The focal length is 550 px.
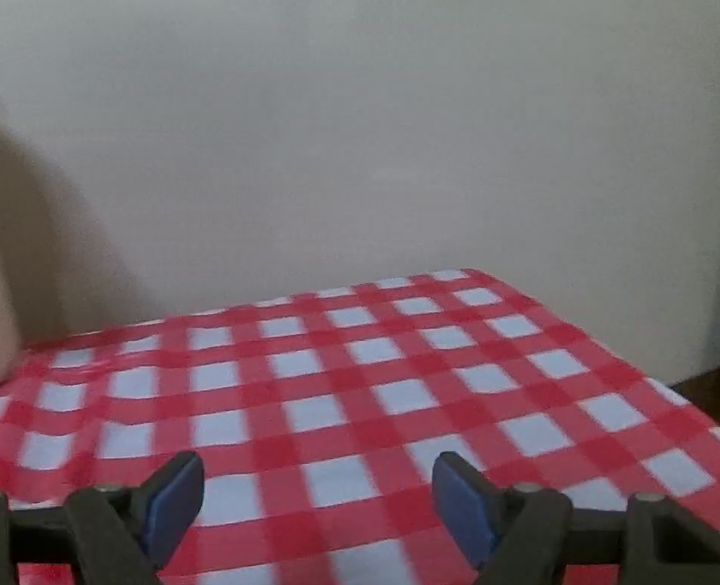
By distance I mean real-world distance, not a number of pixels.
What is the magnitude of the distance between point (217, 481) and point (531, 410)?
0.594ft

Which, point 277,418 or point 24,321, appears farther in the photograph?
point 24,321

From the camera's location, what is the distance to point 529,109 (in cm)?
55.8

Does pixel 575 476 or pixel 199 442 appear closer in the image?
pixel 575 476

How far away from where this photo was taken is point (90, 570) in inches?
2.43

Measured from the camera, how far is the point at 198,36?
0.43 meters

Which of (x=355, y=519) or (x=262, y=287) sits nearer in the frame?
(x=355, y=519)

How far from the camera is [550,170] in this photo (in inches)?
23.18

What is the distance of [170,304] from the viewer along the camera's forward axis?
500 millimetres

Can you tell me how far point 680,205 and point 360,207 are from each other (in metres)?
0.47

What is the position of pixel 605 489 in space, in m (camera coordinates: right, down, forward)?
(0.121, 0.093, 0.244)

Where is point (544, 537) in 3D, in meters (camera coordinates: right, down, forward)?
(0.028, 0.036, 0.075)

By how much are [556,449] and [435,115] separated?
1.172ft

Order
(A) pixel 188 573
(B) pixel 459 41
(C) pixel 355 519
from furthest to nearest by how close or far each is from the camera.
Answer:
(B) pixel 459 41
(C) pixel 355 519
(A) pixel 188 573

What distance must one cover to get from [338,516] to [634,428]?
6.83 inches

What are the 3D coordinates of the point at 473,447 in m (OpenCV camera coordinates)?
(0.061, 0.081, 0.285)

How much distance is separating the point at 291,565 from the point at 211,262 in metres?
0.34

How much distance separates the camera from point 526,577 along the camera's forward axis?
6.5 cm

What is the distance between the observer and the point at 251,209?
0.50 meters

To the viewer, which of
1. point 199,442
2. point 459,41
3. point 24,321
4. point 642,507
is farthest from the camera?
point 459,41

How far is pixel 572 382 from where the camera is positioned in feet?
1.11

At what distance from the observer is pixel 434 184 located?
0.55m

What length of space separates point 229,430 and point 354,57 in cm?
34.9
